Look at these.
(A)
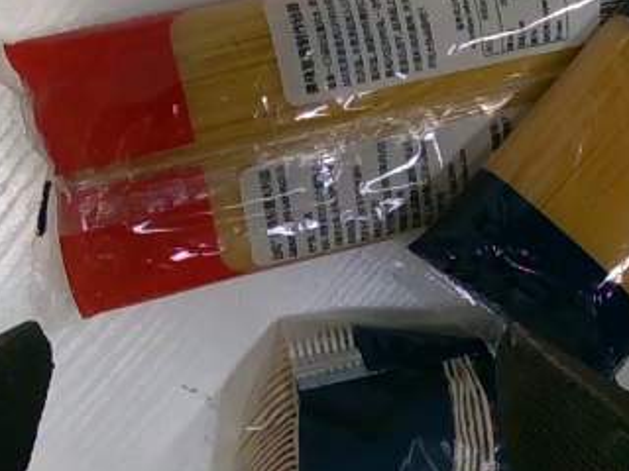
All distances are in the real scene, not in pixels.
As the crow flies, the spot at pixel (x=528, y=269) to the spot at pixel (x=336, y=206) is 6.0 centimetres.
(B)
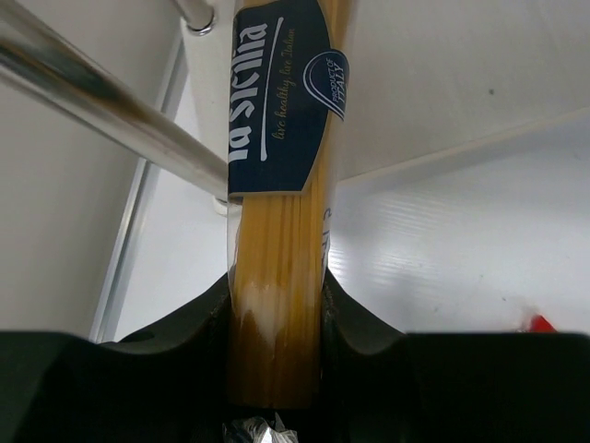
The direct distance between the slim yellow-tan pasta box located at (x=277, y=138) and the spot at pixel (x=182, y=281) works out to 26.7 centimetres.
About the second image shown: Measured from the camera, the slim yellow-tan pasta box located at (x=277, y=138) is 11.5 centimetres away.
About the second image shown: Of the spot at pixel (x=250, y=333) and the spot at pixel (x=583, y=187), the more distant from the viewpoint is the spot at pixel (x=583, y=187).
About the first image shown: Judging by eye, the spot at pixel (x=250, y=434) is 25.4 centimetres from the camera.
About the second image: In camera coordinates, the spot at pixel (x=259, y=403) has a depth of 9.7 centimetres.
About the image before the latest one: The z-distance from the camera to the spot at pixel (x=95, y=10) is 23.3 centimetres.
